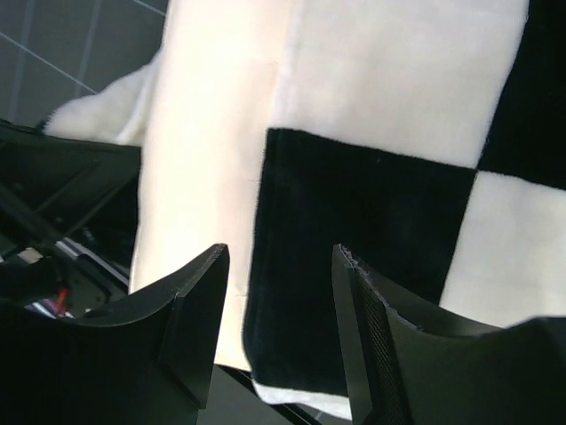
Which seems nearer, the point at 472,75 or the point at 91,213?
the point at 472,75

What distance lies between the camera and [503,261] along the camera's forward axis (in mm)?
180

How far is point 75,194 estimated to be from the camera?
0.222m

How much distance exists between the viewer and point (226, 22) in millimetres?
197

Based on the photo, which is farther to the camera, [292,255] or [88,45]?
[88,45]

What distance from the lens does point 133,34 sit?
357mm

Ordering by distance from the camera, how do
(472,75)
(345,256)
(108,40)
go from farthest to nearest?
(108,40)
(472,75)
(345,256)

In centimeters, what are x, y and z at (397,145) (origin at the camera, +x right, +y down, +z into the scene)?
(6.1, -3.6, 18.6)

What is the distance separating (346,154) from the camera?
19.3cm

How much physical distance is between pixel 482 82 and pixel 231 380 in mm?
359

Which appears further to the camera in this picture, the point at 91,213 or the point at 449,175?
the point at 91,213

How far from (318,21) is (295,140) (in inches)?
2.52

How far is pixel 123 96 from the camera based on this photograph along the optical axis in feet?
0.761

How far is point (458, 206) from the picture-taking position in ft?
0.600

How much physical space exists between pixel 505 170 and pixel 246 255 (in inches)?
5.79

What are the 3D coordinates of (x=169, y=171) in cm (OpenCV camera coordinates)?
(-7.2, -2.6, 22.1)

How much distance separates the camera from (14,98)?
0.446 m

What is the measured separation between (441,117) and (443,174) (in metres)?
0.029

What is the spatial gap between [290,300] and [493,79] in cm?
16.0

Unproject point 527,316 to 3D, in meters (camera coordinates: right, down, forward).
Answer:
(0.130, 0.055, 0.182)

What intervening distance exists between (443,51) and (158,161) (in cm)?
17.4

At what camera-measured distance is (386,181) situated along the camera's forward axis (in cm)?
19.1

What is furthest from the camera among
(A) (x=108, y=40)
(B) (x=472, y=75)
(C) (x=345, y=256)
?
(A) (x=108, y=40)
